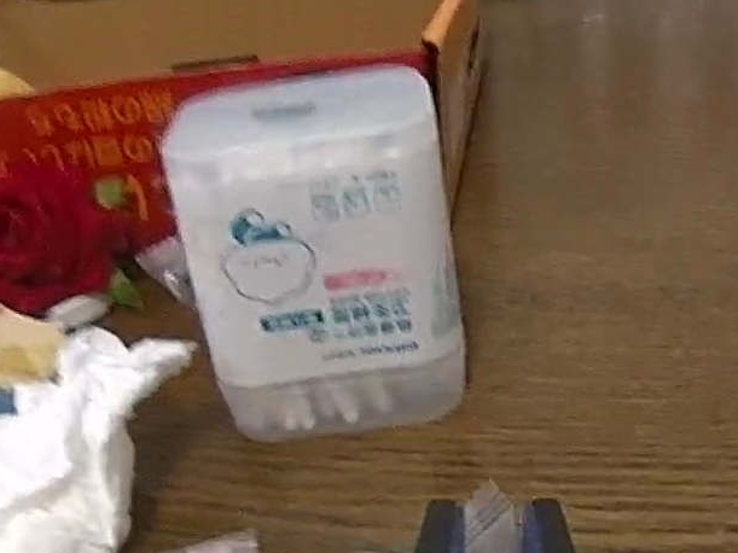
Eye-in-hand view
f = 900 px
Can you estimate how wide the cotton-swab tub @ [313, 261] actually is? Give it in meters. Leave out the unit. 0.063
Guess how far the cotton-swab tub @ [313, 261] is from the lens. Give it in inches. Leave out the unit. 8.0
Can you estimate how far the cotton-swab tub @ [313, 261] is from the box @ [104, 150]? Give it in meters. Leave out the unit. 0.139
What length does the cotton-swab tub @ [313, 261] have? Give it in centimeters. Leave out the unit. 9.2
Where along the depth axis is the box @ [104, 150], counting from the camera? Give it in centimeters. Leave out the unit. 29.3
